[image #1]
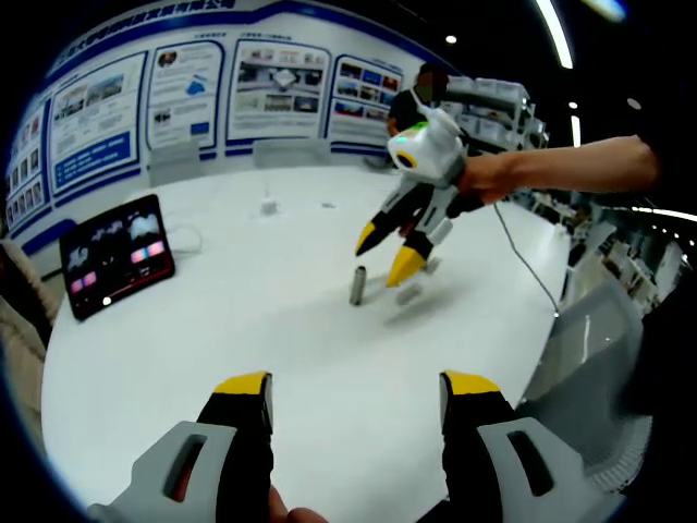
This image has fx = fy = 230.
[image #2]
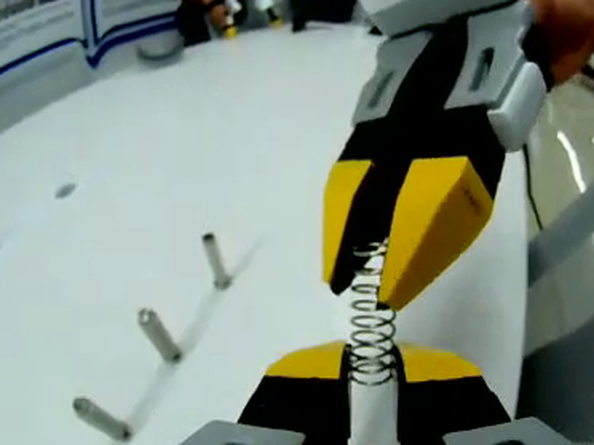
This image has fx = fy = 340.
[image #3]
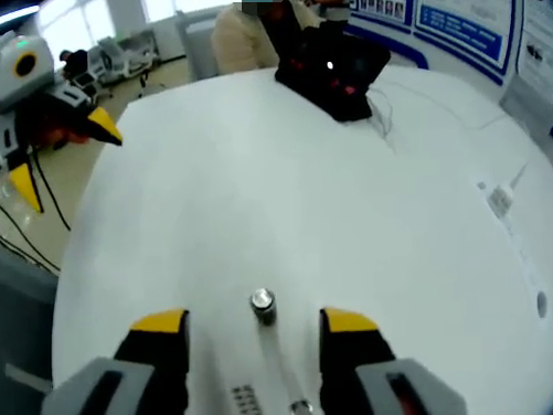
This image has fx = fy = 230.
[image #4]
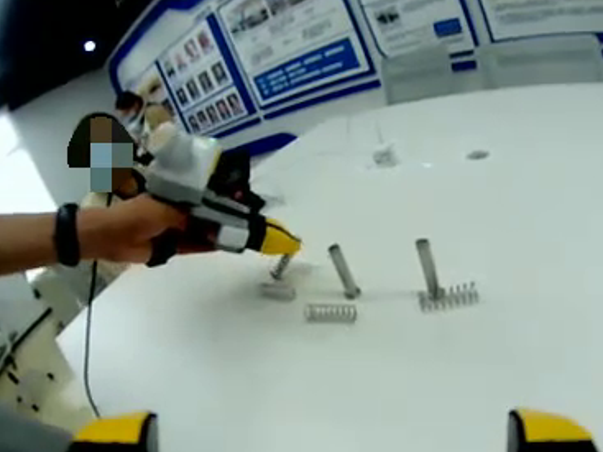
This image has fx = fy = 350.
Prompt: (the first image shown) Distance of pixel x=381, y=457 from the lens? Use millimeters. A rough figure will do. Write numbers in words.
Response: One hundred forty-seven millimetres.

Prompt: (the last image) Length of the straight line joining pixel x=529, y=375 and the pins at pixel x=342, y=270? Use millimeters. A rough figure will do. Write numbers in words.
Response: One hundred ninety-one millimetres.

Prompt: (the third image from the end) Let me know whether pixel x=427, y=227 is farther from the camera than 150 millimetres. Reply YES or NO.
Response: NO.

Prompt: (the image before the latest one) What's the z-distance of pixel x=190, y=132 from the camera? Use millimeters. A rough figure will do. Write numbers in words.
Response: Three hundred thirty-four millimetres.

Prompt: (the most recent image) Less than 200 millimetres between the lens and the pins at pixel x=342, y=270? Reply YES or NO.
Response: NO.

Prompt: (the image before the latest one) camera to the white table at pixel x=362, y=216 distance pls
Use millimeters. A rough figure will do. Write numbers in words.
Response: Two hundred twenty-six millimetres.

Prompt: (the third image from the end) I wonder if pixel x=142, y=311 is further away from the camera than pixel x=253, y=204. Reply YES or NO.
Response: NO.

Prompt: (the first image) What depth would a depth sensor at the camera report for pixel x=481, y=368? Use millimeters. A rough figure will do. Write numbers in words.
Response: Two hundred thirty-four millimetres.

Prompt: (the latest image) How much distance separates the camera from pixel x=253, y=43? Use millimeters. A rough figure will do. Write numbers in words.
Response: Two thousand five hundred seventy-five millimetres.

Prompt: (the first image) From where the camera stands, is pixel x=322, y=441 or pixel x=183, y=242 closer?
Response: Pixel x=322, y=441.

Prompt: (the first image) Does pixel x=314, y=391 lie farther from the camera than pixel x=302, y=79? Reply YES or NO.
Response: NO.

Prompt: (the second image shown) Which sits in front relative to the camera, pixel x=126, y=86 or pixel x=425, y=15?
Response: Pixel x=425, y=15.

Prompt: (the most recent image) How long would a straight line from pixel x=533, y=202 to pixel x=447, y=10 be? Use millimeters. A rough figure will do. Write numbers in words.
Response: One thousand nine hundred fifty-nine millimetres.

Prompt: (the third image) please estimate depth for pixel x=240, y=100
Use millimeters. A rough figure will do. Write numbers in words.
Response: Three hundred ninety-three millimetres.

